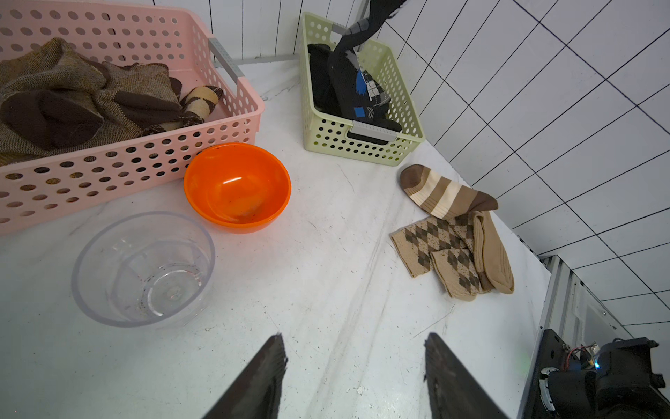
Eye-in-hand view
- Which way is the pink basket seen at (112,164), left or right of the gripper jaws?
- I'm going with left.
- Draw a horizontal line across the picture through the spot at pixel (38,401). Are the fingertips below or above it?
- In the picture, the fingertips are above the spot at pixel (38,401).
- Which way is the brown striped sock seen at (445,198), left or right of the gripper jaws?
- I'm going with right.
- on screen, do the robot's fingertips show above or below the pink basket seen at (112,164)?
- In the image, the robot's fingertips are below the pink basket seen at (112,164).
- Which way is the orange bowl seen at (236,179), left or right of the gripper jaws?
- I'm going with left.
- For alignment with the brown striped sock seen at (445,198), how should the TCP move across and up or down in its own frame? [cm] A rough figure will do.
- The gripper should go 19 cm right and 9 cm down.
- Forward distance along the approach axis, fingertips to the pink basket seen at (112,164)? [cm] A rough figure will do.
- 16 cm more.
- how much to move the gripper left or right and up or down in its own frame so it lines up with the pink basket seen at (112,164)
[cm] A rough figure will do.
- To center the pink basket seen at (112,164) on the tool axis, the gripper moves 23 cm left and 2 cm up.
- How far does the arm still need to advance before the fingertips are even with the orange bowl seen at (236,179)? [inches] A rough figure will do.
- Around 9 in forward.
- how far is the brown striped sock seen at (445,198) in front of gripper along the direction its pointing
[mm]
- Approximately 339 mm.
